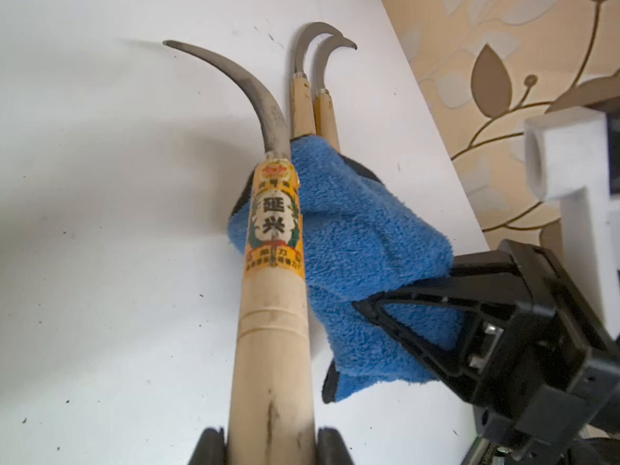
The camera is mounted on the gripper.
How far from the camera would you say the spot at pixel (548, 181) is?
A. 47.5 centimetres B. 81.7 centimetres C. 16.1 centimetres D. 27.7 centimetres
C. 16.1 centimetres
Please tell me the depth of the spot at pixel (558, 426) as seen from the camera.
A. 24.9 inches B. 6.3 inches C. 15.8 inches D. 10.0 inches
B. 6.3 inches
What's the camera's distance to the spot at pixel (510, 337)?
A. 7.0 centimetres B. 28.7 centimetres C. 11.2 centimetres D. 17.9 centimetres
D. 17.9 centimetres
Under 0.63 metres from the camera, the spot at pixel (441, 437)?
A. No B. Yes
B. Yes
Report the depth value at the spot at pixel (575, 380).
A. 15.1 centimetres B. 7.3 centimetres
A. 15.1 centimetres
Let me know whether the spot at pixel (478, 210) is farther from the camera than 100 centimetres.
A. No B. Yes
A. No
